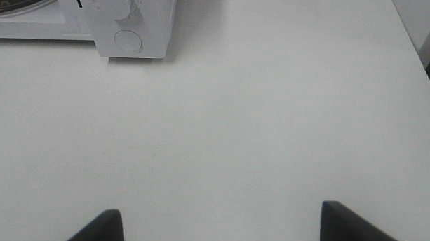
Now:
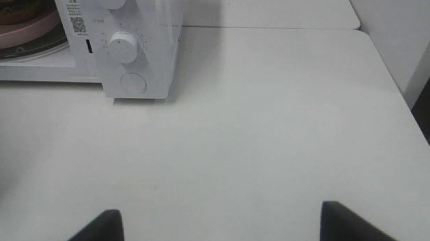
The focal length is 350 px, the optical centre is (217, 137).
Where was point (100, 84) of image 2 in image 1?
[93, 42]
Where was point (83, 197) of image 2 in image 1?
[80, 164]
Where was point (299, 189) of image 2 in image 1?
[304, 156]
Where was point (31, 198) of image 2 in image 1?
[25, 166]
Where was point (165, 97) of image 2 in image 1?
[163, 56]
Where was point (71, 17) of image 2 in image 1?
out of view
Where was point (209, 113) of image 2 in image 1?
[210, 73]
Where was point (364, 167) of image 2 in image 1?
[374, 133]
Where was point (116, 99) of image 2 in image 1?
[110, 59]
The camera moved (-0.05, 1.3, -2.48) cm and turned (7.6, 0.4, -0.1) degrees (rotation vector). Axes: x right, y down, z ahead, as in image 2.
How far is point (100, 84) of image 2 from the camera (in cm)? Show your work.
Same point in image 1: (93, 42)
Lens distortion: small
Corrected for the turn = (93, 42) rotated by (-7.6, -0.4, 0.1) degrees = (94, 90)
Shift in x = 94 - 100 = -6 px, too small to triangulate
Depth by eye ≈ 55.9 cm
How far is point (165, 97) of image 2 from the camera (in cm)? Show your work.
Same point in image 1: (163, 56)
Lens distortion: small
Corrected for the turn = (163, 56) rotated by (-7.6, -0.4, 0.1) degrees = (162, 104)
Shift in y = 104 - 97 = 7 px, too small to triangulate
Depth by eye ≈ 51.8 cm
